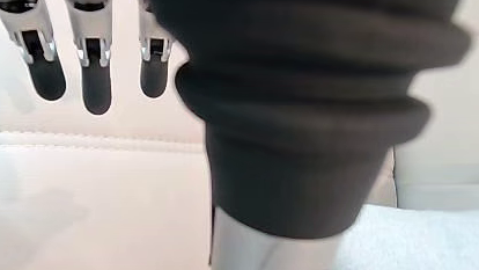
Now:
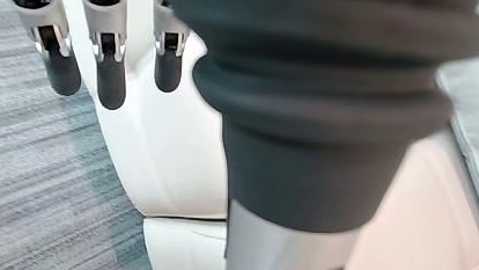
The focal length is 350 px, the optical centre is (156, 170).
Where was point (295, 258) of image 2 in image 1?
on the gripper
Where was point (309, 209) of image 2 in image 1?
on the gripper
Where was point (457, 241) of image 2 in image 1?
out of view
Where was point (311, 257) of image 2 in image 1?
on the gripper
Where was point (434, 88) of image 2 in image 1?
on the gripper
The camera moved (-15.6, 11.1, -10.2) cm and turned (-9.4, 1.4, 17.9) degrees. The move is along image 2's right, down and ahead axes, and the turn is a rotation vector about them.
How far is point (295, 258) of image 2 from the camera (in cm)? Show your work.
Same point in image 1: it moves with the camera, so can't triangulate
Depth by eye ≈ 6.9 cm
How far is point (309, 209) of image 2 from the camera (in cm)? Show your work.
Same point in image 1: it moves with the camera, so can't triangulate
Depth by eye ≈ 6.3 cm
